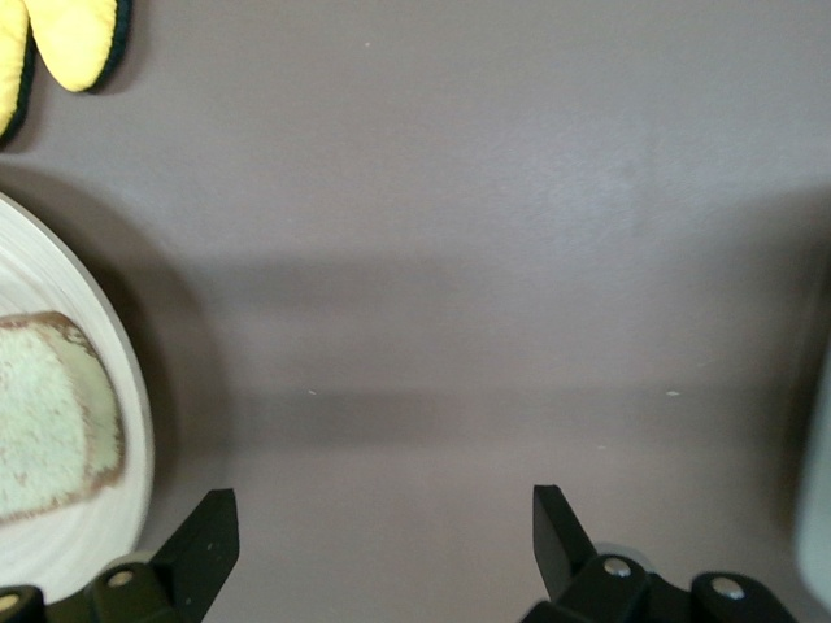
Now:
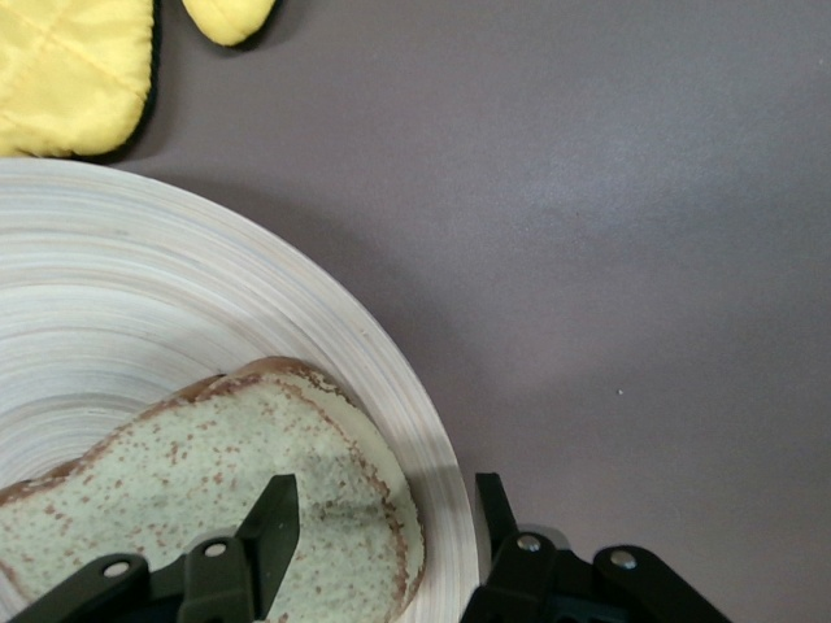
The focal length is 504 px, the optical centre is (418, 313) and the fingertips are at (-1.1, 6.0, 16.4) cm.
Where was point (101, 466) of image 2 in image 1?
out of view
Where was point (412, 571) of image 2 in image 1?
[96, 465]
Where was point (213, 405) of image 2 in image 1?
[1, 334]
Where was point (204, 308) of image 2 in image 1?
[16, 270]
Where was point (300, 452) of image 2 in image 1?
[43, 375]
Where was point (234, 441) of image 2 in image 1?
[9, 359]
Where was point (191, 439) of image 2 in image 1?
out of view
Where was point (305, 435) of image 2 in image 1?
[47, 366]
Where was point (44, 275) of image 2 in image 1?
out of view
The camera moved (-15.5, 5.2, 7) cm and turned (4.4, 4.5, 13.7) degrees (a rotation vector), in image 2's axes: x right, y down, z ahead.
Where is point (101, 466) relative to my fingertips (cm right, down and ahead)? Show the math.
Same point in image 1: out of view, so can't triangulate
Estimated depth ≈ 16.7 cm
Right of the camera = (x - centre x) * depth / focal length = (101 - 418) * 16.7 / 504 = -10.5 cm
Down from the camera = (y - centre y) * depth / focal length = (466 - 313) * 16.7 / 504 = 5.1 cm
From the fingertips = (right, down, depth) - fingertips = (-10.5, 5.1, 16.7) - (-1.1, 6.0, 16.4) = (-9.4, -0.9, 0.3) cm
If I closed now, would that point be between the fingertips? no
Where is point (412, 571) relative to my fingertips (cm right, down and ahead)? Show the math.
Same point in image 1: (96, 465)
Lens distortion: small
Corrected for the turn = (96, 465) rotated by (-4.4, -4.5, -13.7) degrees = (80, 602)
Shift in x = 80 - 412 = -332 px
Pixels from centre = 80 - 418 = -338 px
Depth = (focal length * move right - pixels from centre * move ahead) / shift = (504 * (-15.5) - (-338) * 7) / (-332) = (-7812 - (-2366)) / (-332) = -5446 / (-332) = 16.4 cm
Right of the camera = (x - centre x) * depth / focal length = (412 - 418) * 16.4 / 504 = -0.2 cm
Down from the camera = (y - centre y) * depth / focal length = (571 - 313) * 16.4 / 504 = 8.4 cm
From the fingertips = (right, down, depth) - fingertips = (-0.2, 8.4, 16.4) - (-1.1, 6.0, 16.4) = (0.9, 2.4, 0.0) cm
If I closed now, would that point be between the fingertips? no
